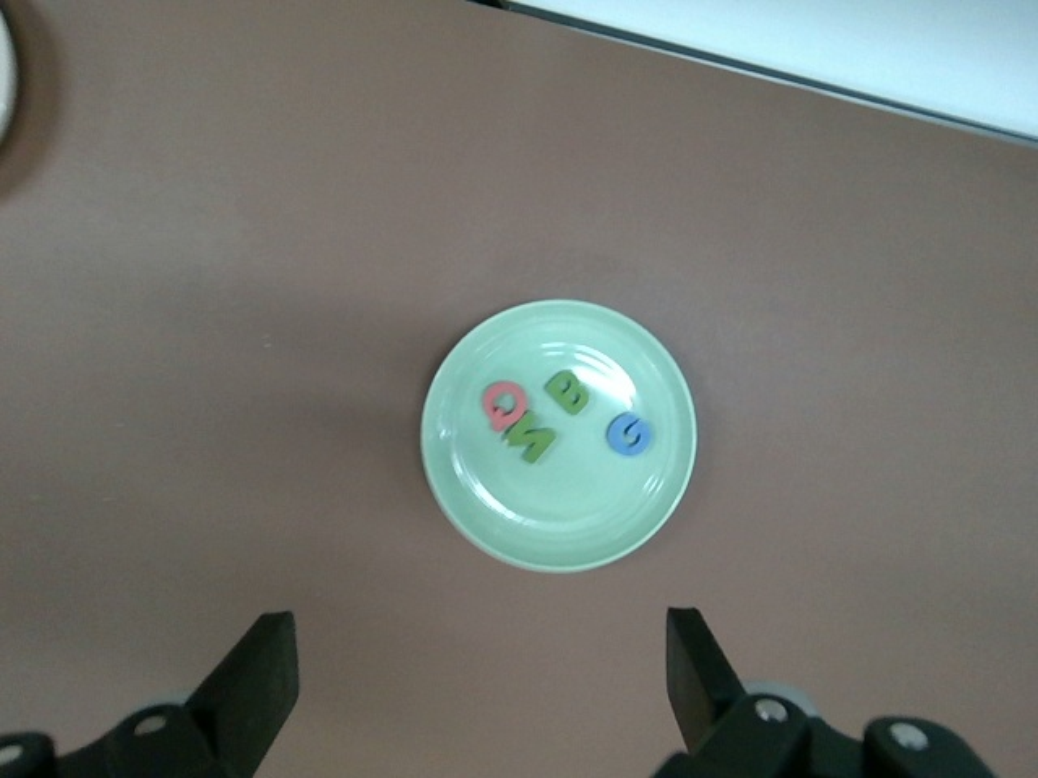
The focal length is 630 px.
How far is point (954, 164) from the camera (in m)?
0.447
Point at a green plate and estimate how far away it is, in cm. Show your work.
Pixel: (560, 414)
Edges: (422, 436), (694, 436)
Size in pixels = 694 - 422 = 272 px
True size: about 19.7 cm
Distance from the camera = focal length * true size / size in pixels = 630 * 19.7 / 272 = 45.6 cm
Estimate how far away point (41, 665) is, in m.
0.509
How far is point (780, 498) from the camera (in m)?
0.472
